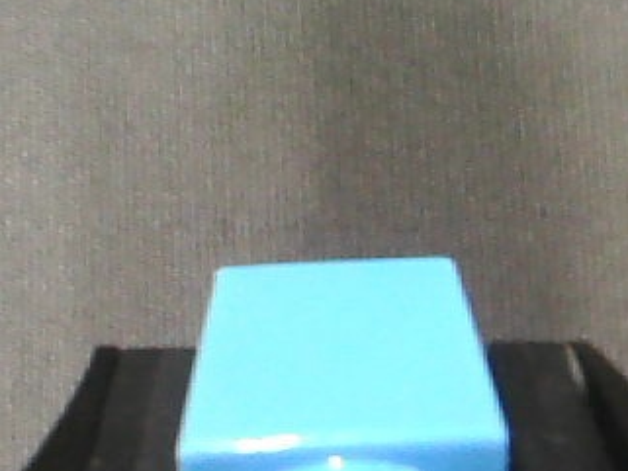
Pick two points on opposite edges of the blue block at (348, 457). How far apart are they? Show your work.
True size ≈ 2.7 cm
Endpoints: (179, 457), (507, 457)
Size in the image = 507 - 179 = 328 px
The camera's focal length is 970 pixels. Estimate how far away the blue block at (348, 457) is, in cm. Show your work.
Depth = focal length · true size / size in the image = 970 · 2.7 / 328 = 8.0 cm
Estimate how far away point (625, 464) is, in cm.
8.7
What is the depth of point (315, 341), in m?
0.093
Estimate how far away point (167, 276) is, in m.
0.260
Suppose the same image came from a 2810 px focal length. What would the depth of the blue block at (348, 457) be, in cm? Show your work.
Depth = focal length · true size / size in the image = 2810 · 2.7 / 328 = 23.1 cm
